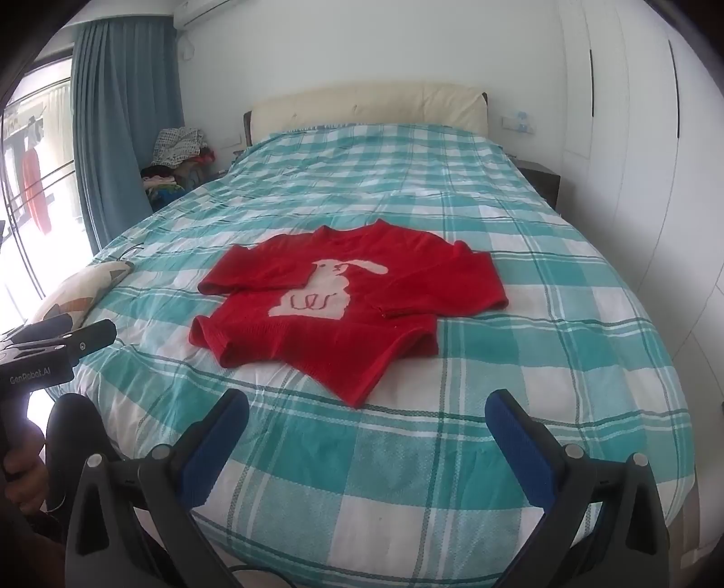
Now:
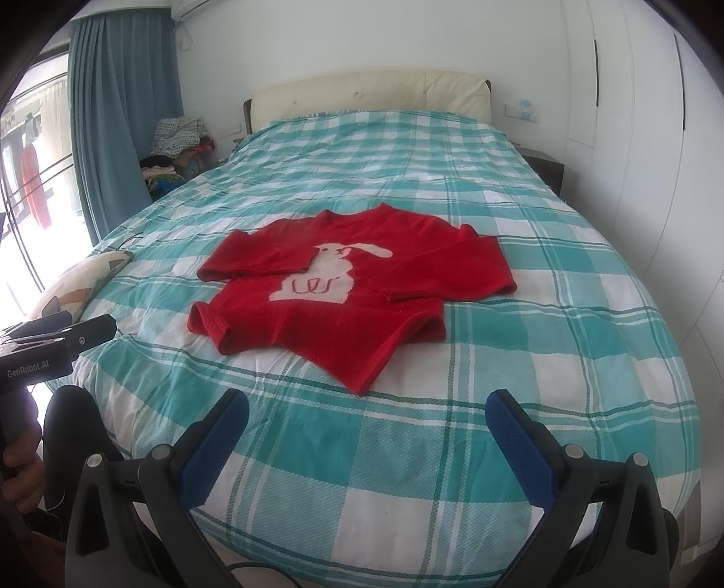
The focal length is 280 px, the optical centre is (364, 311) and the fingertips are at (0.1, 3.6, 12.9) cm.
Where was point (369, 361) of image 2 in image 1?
[364, 375]
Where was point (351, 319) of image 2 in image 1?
[348, 334]
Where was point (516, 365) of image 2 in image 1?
[507, 379]
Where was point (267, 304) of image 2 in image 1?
[266, 319]
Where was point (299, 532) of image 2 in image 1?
[297, 537]
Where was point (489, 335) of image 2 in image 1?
[481, 350]
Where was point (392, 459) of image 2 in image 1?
[385, 469]
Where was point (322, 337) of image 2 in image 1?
[320, 352]
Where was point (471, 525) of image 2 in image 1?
[462, 531]
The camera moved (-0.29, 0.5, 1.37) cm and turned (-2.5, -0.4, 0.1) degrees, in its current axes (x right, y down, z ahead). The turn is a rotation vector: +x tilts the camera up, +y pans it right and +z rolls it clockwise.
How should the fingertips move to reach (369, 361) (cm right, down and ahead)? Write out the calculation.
Match in image 1: (364, 375)
Lens distortion: small
Without the rotation = (364, 375) rotated by (2.5, 0.4, -0.1) degrees = (366, 362)
Disparity in x = 366 - 369 = -3 px, too small to triangulate
Depth by eye ≈ 28.9 cm
Right of the camera = (x - centre x) * depth / focal length = (369 - 364) * 28.9 / 280 = 0.5 cm
Down from the camera = (y - centre y) * depth / focal length = (361 - 311) * 28.9 / 280 = 5.2 cm
Offset = (right, down, depth) - fingertips = (0.5, 5.2, 28.9) - (0.1, 3.6, 12.9) = (0.4, 1.6, 16.0) cm
Between the fingers? no
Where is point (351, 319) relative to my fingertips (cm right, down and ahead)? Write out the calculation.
Match in image 1: (348, 334)
Lens distortion: small
Without the rotation = (348, 334) rotated by (2.5, 0.4, -0.1) degrees = (350, 322)
Disparity in y = 322 - 319 = 3 px, too small to triangulate
Depth by eye ≈ 31.9 cm
Right of the camera = (x - centre x) * depth / focal length = (351 - 364) * 31.9 / 280 = -1.5 cm
Down from the camera = (y - centre y) * depth / focal length = (319 - 311) * 31.9 / 280 = 0.9 cm
Offset = (right, down, depth) - fingertips = (-1.5, 0.9, 31.9) - (0.1, 3.6, 12.9) = (-1.6, -2.7, 19.0) cm
Between the fingers? no
